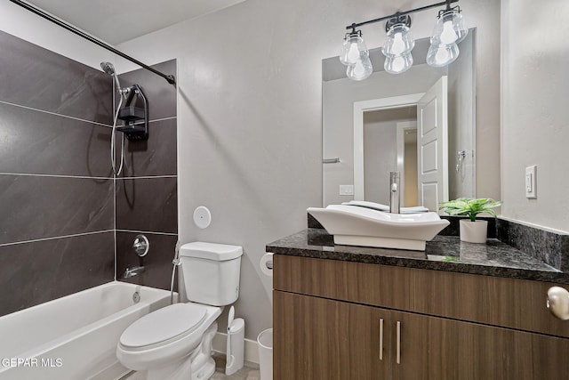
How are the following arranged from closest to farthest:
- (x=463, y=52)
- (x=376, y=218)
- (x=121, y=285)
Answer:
(x=376, y=218) < (x=463, y=52) < (x=121, y=285)

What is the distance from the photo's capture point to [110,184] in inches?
89.0

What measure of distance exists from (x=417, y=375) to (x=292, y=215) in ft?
3.24

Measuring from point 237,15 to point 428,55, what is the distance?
1.26 meters

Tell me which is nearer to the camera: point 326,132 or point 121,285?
point 326,132

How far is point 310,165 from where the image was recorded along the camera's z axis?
5.19 feet

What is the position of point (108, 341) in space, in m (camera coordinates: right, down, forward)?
(-1.05, 0.90, 1.55)

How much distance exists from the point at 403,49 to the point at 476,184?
0.77m

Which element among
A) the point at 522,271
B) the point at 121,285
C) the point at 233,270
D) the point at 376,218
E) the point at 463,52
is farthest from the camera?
the point at 121,285

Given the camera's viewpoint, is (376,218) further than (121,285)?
No

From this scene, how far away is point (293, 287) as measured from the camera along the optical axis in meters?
1.01

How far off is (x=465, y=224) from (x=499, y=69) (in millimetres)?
754

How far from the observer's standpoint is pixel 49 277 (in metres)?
1.83

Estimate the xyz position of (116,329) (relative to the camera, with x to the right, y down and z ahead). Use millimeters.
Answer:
(-1029, 857, 1600)

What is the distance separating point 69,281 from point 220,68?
1.92 metres

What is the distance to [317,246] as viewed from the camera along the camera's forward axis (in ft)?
3.43

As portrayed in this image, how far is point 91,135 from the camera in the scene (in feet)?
6.90

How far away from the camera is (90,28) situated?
205cm

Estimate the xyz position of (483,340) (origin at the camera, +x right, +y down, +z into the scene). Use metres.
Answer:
(0.59, 0.45, 0.77)

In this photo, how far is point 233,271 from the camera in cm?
172

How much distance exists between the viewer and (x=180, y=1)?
69.6 inches

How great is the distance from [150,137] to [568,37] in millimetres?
2319
